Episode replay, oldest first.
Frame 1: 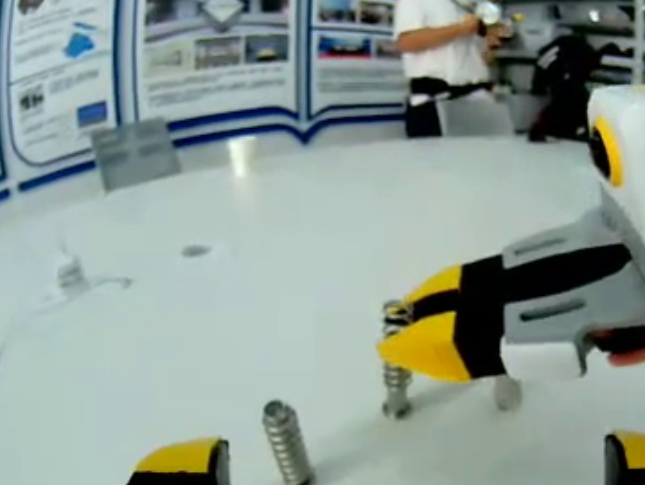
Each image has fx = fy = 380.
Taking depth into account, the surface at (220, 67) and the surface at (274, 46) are 0.34 meters apart.
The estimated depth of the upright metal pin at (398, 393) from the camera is 0.20 meters.
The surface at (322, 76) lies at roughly 2.24 meters from the camera.
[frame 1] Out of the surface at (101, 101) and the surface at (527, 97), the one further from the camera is the surface at (527, 97).
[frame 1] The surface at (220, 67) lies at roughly 1.94 meters from the camera.
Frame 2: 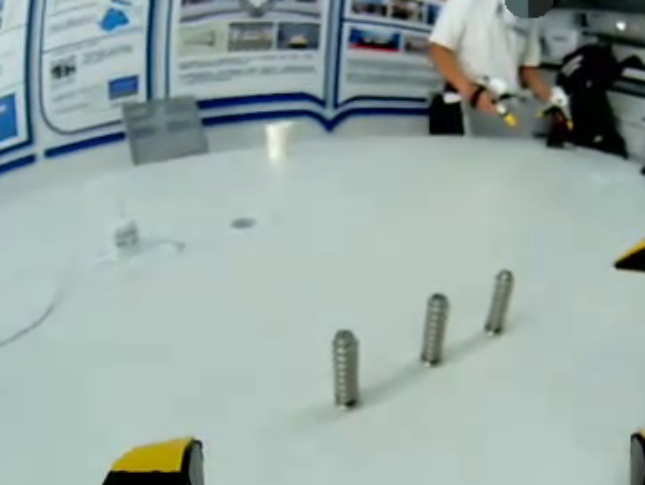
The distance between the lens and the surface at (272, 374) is 0.27 meters.
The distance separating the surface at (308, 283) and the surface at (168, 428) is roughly 0.21 meters.
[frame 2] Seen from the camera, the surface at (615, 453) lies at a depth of 0.16 meters.
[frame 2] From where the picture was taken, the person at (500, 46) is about 1.35 meters away.
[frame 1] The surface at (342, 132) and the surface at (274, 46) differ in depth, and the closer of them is the surface at (274, 46).
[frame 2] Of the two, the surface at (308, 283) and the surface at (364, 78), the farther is the surface at (364, 78).
